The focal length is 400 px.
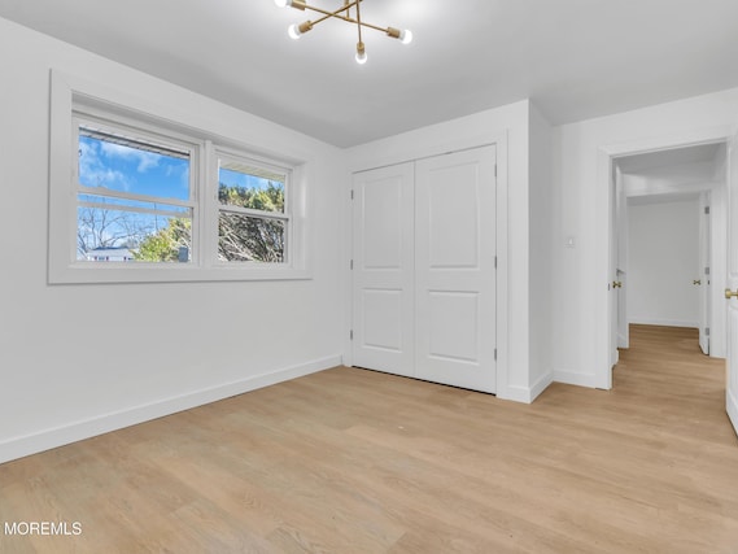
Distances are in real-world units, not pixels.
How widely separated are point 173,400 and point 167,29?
7.63 feet

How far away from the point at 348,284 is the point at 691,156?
400 centimetres

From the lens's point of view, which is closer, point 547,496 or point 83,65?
point 547,496

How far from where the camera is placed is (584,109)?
3.26 meters

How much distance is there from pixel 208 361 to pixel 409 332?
178 centimetres

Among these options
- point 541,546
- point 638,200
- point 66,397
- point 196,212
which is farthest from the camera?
point 638,200

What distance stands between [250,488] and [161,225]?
1977mm

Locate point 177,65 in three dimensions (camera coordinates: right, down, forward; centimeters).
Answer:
(-123, -135, 256)

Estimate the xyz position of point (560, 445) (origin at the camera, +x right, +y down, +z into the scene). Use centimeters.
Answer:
(109, 96, 228)

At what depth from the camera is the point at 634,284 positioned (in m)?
7.74

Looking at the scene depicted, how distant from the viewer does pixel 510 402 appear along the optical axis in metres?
3.06

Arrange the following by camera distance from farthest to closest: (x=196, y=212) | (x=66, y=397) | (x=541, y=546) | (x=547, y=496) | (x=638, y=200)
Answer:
1. (x=638, y=200)
2. (x=196, y=212)
3. (x=66, y=397)
4. (x=547, y=496)
5. (x=541, y=546)

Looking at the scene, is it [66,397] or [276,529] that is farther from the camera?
[66,397]

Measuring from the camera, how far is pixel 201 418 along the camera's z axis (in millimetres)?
2729

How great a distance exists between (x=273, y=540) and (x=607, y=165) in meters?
3.59

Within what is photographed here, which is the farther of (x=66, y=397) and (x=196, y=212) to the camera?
(x=196, y=212)

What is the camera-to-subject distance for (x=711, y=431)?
2.48 metres

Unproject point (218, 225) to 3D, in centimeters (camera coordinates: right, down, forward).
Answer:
(-122, -42, 325)

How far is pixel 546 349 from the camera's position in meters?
3.50

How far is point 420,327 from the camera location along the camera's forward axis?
371cm

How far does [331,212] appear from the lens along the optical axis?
13.6ft

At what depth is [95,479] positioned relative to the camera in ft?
6.26

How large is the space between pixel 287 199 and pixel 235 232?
27.5 inches
